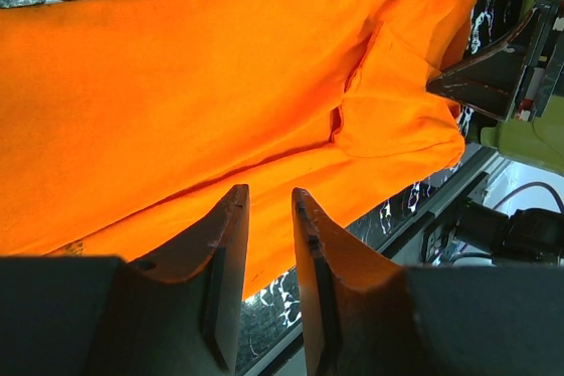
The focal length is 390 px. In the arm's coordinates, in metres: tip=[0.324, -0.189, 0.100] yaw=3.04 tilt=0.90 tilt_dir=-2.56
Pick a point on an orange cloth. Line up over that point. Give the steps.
Orange cloth: at (109, 116)
Going straight down, the gripper lands at: (162, 141)
Error right in the image ≈ -0.025 m
Error up in the image ≈ 0.019 m
Image right, in the arm's axes = (cos(yaw), sin(yaw)) = (cos(3.04), sin(3.04)) = (-0.995, 0.101)
Image up, in the arm's axes = (-sin(yaw), cos(yaw)) = (-0.101, -0.995)
Move = error right * image right + error up * image up = -0.025 * (-0.995, 0.101) + 0.019 * (-0.101, -0.995) = (0.023, -0.021) m
Target = tip + move = (0.324, -0.189) + (0.023, -0.021) = (0.347, -0.210) m
Length of the move = sqrt(0.023^2 + (-0.021)^2) = 0.031 m
Lined up before the move (within 0.02 m)? 0.031 >= 0.02, so no
